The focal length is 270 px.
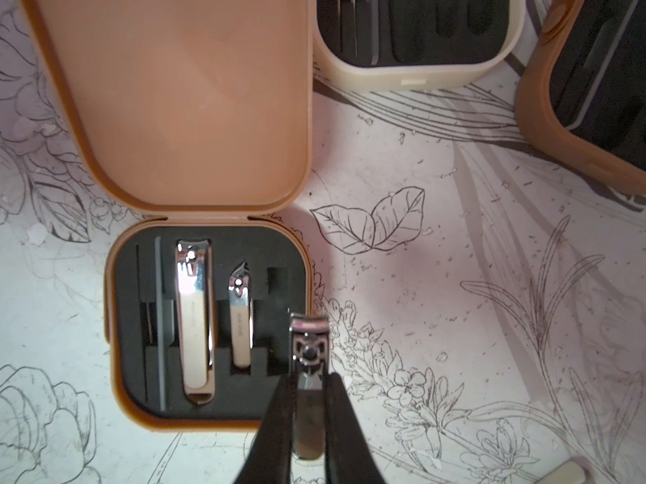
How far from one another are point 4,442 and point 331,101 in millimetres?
272

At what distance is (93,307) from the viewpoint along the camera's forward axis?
6.06 inches

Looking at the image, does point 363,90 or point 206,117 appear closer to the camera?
point 206,117

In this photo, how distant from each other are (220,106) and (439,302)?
15.3 cm

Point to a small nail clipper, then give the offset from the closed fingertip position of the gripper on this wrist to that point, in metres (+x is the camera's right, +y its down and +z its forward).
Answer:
(308, 348), offset (0.000, -0.017, -0.007)

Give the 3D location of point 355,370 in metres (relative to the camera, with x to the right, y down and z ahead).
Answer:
(0.019, 0.072, 0.165)

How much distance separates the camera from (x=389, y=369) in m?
0.166

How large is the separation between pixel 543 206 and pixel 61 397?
1.001 feet

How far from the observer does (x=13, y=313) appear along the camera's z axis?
0.496 ft

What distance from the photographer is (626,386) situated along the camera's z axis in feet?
0.577

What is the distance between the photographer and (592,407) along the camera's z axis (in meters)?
0.175

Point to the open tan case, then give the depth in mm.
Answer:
(186, 423), 148 mm

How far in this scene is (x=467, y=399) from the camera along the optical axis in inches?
6.69

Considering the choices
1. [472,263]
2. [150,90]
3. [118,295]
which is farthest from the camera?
[472,263]

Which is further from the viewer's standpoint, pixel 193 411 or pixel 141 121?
pixel 193 411

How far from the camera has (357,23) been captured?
0.452ft

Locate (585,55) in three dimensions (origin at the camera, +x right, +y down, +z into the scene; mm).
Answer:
(134, -89, 145)

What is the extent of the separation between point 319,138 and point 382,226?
5.9 centimetres

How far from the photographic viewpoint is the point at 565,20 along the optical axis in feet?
0.459
